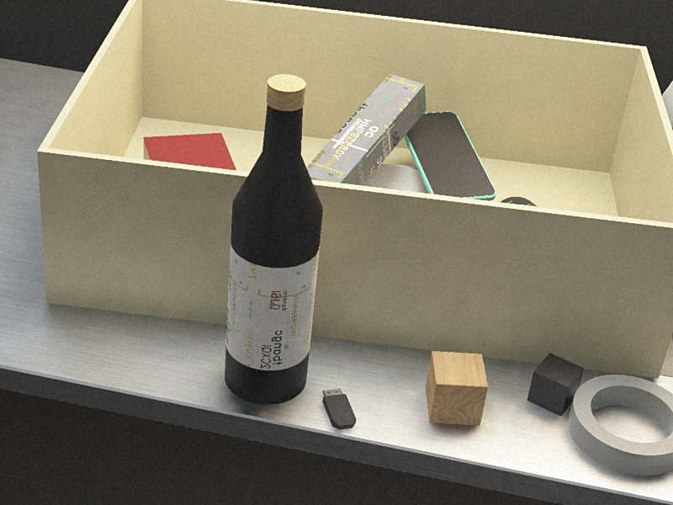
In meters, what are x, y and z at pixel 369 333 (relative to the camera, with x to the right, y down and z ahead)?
(0.032, 0.079, 1.156)

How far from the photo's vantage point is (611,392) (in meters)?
1.106

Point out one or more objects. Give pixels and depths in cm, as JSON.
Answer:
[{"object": "plug", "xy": [338, 409], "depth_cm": 106.6}, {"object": "cube", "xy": [554, 384], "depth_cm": 108.4}]

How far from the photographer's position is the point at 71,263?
3.739 ft

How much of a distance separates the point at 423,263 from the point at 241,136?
17.51 inches

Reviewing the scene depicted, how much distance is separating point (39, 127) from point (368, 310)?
0.543 metres

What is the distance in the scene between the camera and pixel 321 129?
148.0cm

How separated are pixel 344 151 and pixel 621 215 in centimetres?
34.1

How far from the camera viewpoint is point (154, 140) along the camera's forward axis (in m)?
1.355

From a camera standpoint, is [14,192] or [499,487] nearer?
[499,487]

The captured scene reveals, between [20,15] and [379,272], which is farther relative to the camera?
[20,15]

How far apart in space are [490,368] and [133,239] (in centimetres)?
36.1

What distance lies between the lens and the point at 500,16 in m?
1.659

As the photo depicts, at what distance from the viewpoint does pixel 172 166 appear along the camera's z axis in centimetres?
107.3

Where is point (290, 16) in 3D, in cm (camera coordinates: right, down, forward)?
(-5.4, -27.7, 140.1)

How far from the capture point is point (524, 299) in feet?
3.668

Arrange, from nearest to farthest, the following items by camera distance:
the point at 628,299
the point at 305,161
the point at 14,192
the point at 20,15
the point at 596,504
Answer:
the point at 596,504 → the point at 628,299 → the point at 14,192 → the point at 305,161 → the point at 20,15

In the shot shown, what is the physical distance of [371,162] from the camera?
129.6 cm
